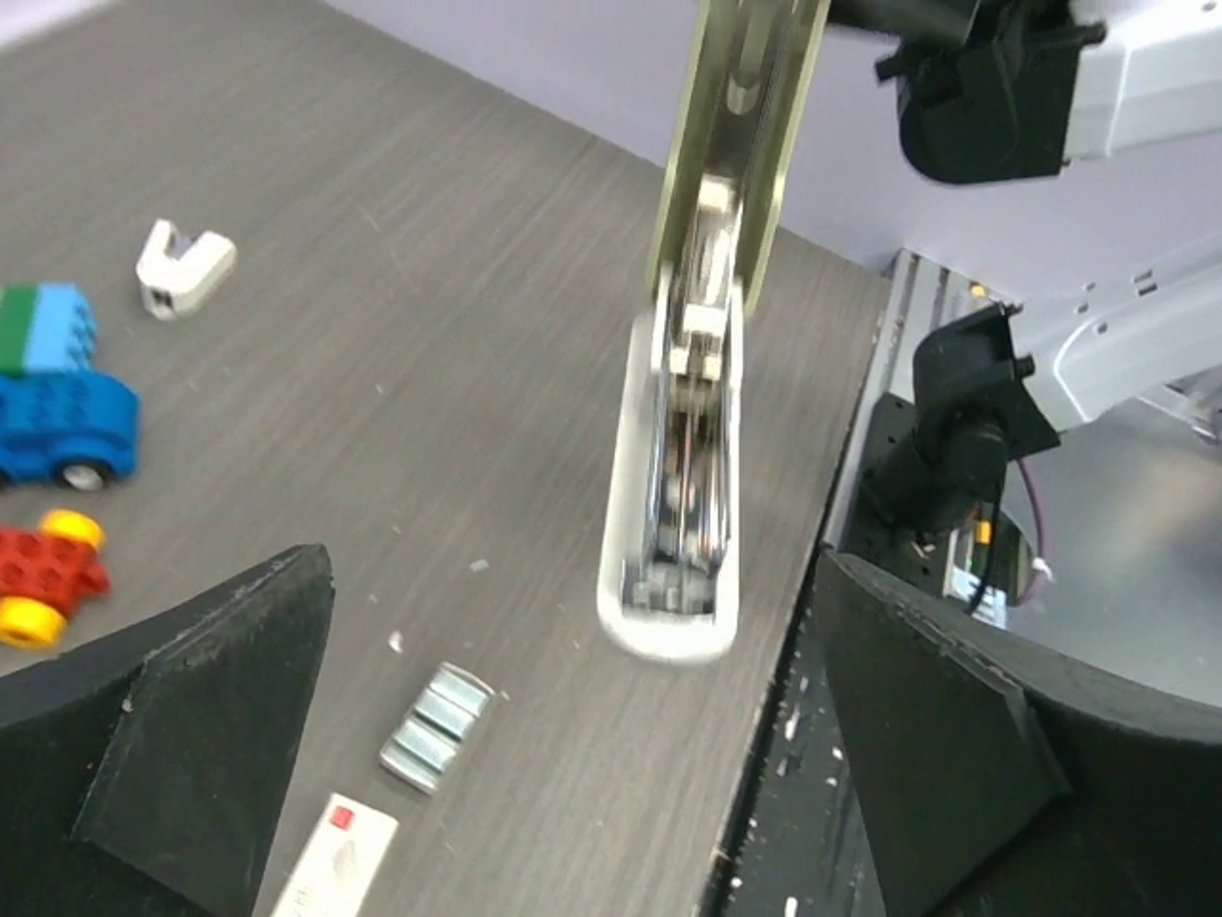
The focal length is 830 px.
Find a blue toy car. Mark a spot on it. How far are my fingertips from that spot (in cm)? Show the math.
Where the fingertips would meet: at (566, 563), depth ≈ 14.9 cm
Blue toy car: at (35, 428), depth ≈ 40.8 cm
Ahead = object depth - fingertip depth = 40.8 - 14.9 = 25.9 cm
Right of the fingertips ≈ -27.0 cm
Down from the fingertips ≈ -3.4 cm
Distance = √(ahead² + right² + down²) = √(25.9² + (-27.0)² + (-3.4)²) = 37.6 cm
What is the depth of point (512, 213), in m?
0.661
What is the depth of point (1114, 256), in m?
0.694
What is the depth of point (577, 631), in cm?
45.7
